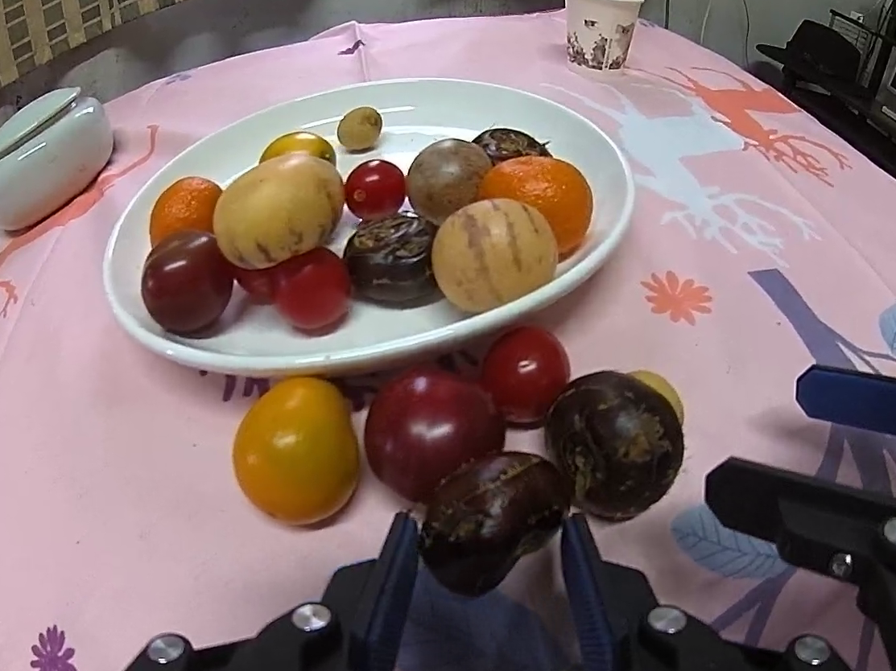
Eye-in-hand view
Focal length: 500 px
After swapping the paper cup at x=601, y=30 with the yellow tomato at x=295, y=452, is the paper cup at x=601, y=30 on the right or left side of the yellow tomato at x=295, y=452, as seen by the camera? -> Left.
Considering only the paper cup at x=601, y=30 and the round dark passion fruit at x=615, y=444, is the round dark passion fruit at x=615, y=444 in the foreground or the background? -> The foreground.
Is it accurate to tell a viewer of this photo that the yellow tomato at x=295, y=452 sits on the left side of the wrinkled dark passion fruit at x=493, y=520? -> Yes.
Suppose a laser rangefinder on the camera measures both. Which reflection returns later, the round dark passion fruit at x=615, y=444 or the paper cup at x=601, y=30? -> The paper cup.
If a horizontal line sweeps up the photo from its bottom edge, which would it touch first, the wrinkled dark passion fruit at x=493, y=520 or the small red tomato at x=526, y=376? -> The wrinkled dark passion fruit.
